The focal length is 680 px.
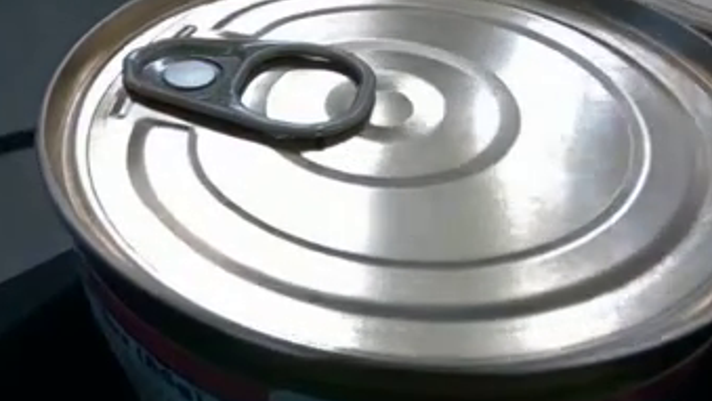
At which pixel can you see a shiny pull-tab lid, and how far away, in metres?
(421, 164), 0.084 metres

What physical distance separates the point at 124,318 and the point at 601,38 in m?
0.079

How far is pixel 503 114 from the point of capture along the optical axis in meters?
0.092

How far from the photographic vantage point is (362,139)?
0.086 m

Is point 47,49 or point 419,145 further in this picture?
point 47,49

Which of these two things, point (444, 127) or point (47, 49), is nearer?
point (444, 127)

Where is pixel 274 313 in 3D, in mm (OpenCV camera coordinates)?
(-8, 11, 68)

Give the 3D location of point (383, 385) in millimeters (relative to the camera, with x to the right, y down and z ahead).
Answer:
(3, 18, 67)

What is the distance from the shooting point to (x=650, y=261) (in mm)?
77

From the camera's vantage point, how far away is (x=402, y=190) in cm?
8.1

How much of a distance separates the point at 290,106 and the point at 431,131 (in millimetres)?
19

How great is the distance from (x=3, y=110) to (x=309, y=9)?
1.907m

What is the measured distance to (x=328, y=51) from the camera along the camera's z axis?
95 millimetres

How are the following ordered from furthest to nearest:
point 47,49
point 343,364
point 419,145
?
point 47,49, point 419,145, point 343,364

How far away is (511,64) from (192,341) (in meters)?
0.060

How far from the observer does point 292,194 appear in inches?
3.13

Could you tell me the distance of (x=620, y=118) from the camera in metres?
0.093

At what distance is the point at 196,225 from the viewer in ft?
0.246
